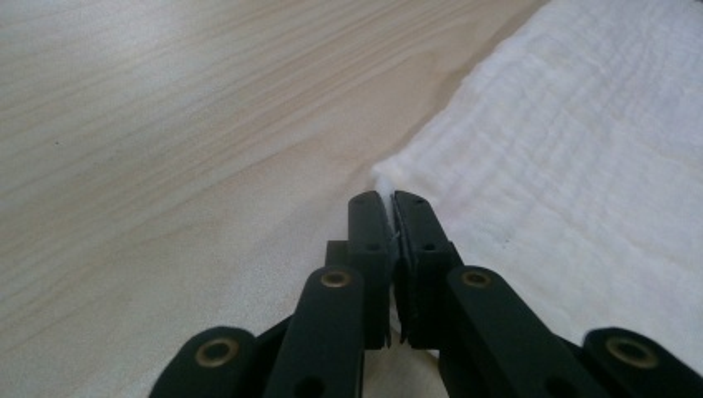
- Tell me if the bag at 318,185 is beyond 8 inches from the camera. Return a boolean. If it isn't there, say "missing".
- missing
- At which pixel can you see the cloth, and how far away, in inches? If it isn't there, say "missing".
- 581,166, 6 inches
